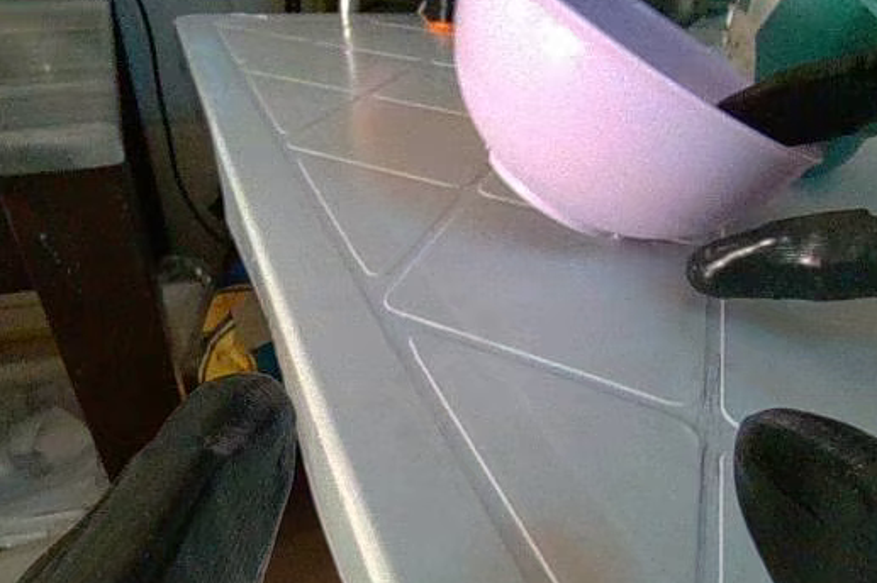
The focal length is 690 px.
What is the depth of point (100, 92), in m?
0.376
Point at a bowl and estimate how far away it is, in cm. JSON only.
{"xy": [591, 94], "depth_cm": 19.3}
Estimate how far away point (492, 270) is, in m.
0.230
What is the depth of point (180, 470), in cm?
7.0
